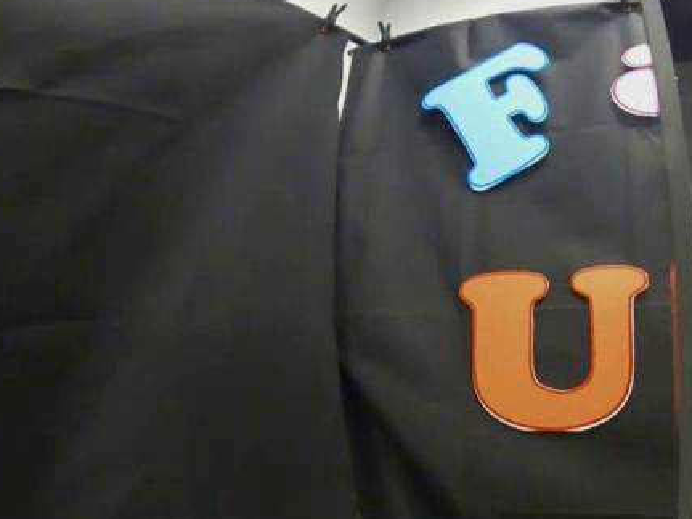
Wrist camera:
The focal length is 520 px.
From where this photo was taken, how far away is the spot at pixel (x=138, y=412), in metres? Return JSON.
Answer: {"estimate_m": 0.703}
Give the depth of the spot at pixel (x=524, y=466) relative to the camera. Answer in metres. Return JSON.
Answer: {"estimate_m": 0.669}
Tell me the distance from the viewpoint to the spot at pixel (x=541, y=71). Answer in metres. Return JSON.
Answer: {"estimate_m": 0.875}
Hey, which is nearer the camera, the spot at pixel (x=628, y=478) or the spot at pixel (x=371, y=396)? Return JSON.
Answer: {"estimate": "spot at pixel (x=628, y=478)"}
